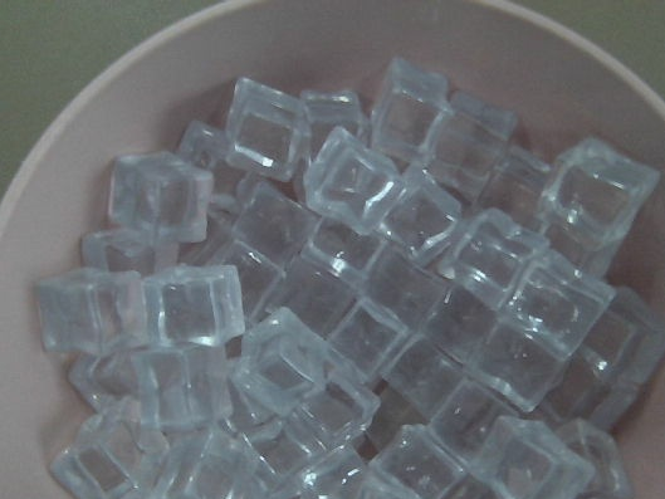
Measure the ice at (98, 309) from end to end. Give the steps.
Actual size ≈ 2.7 cm
Endpoints: (40, 319), (143, 303)
Apparent size = √((143 - 40)² + (319 - 303)²) = 104 px
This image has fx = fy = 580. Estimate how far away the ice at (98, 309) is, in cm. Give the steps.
Depth = focal length × actual size / apparent size = 580 × 2.7 / 104 = 15.1 cm
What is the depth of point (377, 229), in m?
0.187
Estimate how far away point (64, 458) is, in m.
0.156
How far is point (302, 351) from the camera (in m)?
0.179
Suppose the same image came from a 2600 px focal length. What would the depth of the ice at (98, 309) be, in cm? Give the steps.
Depth = focal length × actual size / apparent size = 2600 × 2.7 / 104 = 67.5 cm
